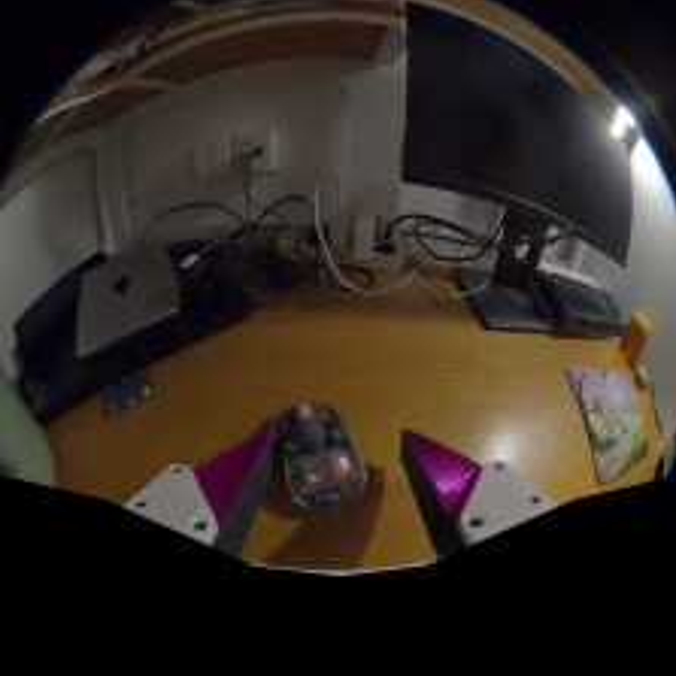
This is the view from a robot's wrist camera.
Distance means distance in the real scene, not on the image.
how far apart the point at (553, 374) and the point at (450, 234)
about 37.8 centimeters
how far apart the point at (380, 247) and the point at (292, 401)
about 33.0 centimeters
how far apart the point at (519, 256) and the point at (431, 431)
about 40.9 centimeters
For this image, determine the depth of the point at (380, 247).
about 45.6 centimeters
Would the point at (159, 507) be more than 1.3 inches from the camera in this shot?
yep
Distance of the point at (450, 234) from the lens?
about 52.5 centimeters
